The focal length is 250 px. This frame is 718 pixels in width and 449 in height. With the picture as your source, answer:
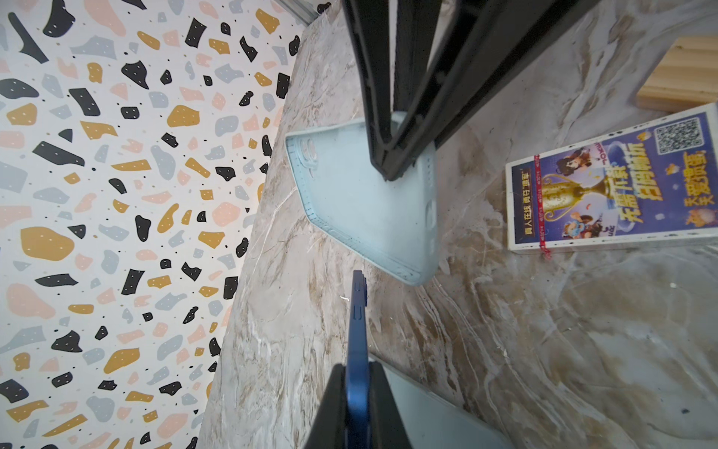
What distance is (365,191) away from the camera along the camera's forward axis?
143mm

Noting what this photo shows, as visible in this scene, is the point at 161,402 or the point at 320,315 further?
the point at 161,402

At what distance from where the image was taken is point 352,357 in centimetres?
8.8

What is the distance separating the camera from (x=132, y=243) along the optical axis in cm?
51.9

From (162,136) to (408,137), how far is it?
61.9 centimetres

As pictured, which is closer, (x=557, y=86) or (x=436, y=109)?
(x=436, y=109)

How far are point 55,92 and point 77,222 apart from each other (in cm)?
20.8

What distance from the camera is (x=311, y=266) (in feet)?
1.265

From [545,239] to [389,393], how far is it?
14.0 cm

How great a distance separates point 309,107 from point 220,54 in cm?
25.0

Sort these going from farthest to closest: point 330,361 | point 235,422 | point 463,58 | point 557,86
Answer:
point 235,422, point 330,361, point 557,86, point 463,58

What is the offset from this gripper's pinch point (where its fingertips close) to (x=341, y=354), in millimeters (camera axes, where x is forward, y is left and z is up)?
(206, 15, -80)

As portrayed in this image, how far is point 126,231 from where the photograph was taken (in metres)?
0.511

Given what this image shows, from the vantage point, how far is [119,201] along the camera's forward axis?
0.497m

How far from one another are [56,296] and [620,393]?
0.771 metres

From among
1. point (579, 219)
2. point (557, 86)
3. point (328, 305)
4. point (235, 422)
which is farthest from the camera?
point (235, 422)

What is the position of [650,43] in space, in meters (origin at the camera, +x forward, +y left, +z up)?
(0.151, -0.178, 0.109)

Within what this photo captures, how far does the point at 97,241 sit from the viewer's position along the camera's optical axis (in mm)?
488

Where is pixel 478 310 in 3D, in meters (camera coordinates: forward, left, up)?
(0.195, -0.096, -0.053)

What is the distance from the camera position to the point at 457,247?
217 mm

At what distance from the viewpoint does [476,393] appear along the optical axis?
0.605 ft

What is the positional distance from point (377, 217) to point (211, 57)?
0.627m

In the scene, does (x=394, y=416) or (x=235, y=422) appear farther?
(x=235, y=422)

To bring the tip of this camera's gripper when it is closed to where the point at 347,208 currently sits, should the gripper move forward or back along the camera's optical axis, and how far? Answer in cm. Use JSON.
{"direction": "forward", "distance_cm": 7.3}

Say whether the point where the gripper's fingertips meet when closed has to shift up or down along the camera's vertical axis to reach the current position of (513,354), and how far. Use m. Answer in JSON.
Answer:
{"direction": "down", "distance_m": 0.024}

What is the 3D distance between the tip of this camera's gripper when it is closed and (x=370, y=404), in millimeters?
21

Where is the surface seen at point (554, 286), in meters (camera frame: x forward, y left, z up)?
(0.163, -0.129, -0.030)
